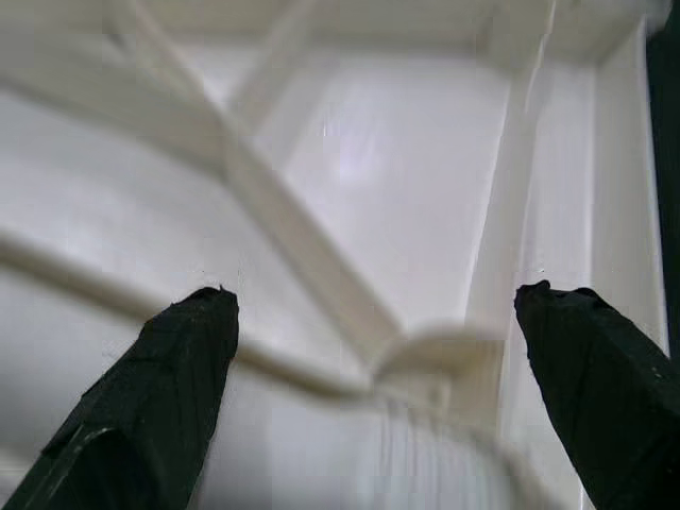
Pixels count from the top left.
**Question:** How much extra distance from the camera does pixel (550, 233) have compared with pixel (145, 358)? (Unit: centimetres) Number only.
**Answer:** 12.7

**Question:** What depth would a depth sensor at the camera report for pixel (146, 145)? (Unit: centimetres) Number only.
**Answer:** 18.2

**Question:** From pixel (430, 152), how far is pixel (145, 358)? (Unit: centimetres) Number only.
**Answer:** 16.9

